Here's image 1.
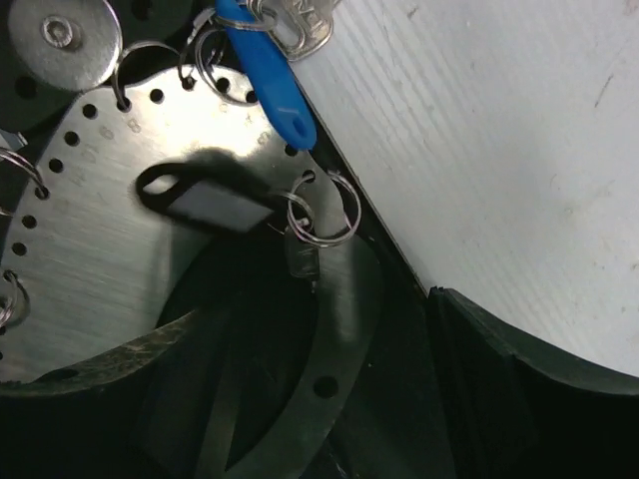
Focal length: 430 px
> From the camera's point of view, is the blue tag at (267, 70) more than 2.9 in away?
yes
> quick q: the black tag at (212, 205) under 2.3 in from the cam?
no
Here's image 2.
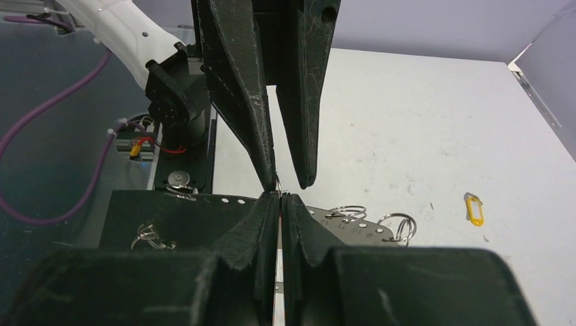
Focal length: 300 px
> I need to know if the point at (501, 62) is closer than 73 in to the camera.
yes
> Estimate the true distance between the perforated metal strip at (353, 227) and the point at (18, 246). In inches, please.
17 in
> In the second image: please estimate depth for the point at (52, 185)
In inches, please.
16 in
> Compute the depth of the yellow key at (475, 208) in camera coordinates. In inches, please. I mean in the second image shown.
19 in
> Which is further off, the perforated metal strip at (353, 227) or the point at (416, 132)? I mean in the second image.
the point at (416, 132)
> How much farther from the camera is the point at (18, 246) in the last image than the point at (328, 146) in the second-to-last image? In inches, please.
8 in
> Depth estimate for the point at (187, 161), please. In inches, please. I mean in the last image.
17 in
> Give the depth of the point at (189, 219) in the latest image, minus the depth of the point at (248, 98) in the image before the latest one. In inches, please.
10 in
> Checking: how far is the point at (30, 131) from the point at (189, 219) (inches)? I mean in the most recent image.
11 in
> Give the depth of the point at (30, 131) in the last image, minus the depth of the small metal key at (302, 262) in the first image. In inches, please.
11 in
